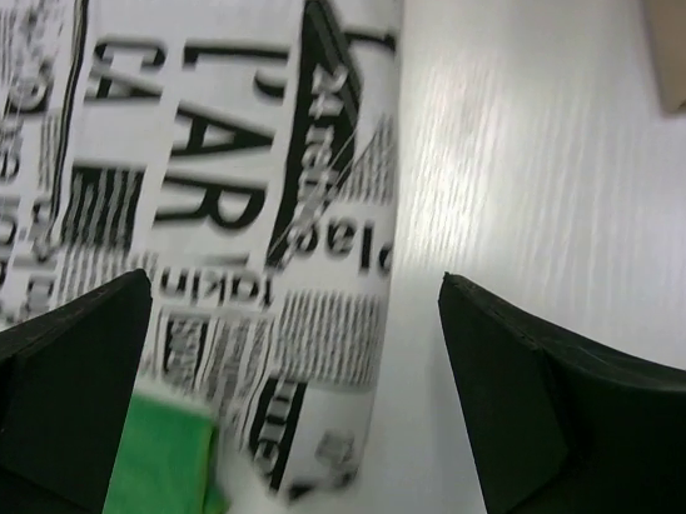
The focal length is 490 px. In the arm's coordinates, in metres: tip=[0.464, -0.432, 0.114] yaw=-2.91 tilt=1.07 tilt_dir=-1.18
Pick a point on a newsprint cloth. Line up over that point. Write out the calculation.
Newsprint cloth: at (227, 151)
Where the gripper would land: (342, 295)
Error right in the image ≈ -0.054 m
Error up in the image ≈ 0.067 m
Image right, in the arm's axes = (cos(yaw), sin(yaw)) = (cos(-2.91), sin(-2.91)) = (-0.973, -0.230)
Image up, in the arm's axes = (-sin(yaw), cos(yaw)) = (0.230, -0.973)
Move = error right · image right + error up · image up = -0.054 · (-0.973, -0.230) + 0.067 · (0.230, -0.973) = (0.068, -0.053) m
Target = tip + move = (0.464, -0.432) + (0.068, -0.053) = (0.532, -0.485) m
Length of the move = √(0.068² + (-0.053)²) = 0.086 m
Lined up before moving (within 0.02 m)? 0.086 ≥ 0.02, so no
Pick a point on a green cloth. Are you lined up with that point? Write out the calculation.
Green cloth: at (164, 464)
Where the gripper would land: (342, 295)
Error right in the image ≈ -0.084 m
Error up in the image ≈ -0.073 m
Image right, in the arm's axes = (cos(yaw), sin(yaw)) = (cos(-2.91), sin(-2.91)) = (-0.973, -0.230)
Image up, in the arm's axes = (-sin(yaw), cos(yaw)) = (0.230, -0.973)
Move = error right · image right + error up · image up = -0.084 · (-0.973, -0.230) + (-0.073) · (0.230, -0.973) = (0.065, 0.090) m
Target = tip + move = (0.464, -0.432) + (0.065, 0.090) = (0.529, -0.342) m
Length of the move = √(0.065² + 0.090²) = 0.111 m
Lined up (within 0.02 m)? 0.111 ≥ 0.02, so no
